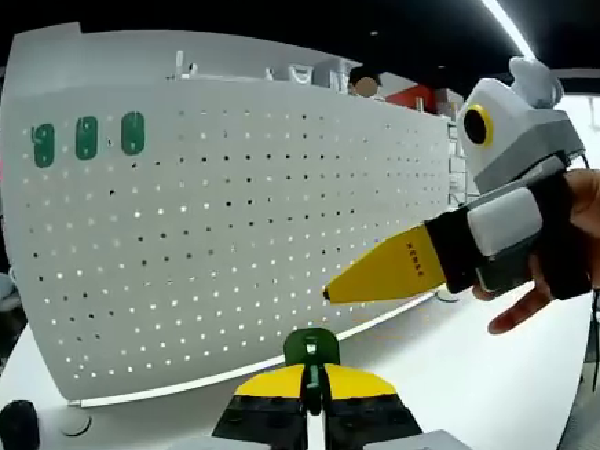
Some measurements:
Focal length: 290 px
How far back from the lens is the spot at (402, 95)?

Approximately 395.2 centimetres.

Please report how much more distance separates the camera from the spot at (178, 72) than from the spot at (281, 339).

Approximately 144.3 centimetres.

how far the spot at (281, 339) from the spot at (402, 95)

Approximately 445.3 centimetres.

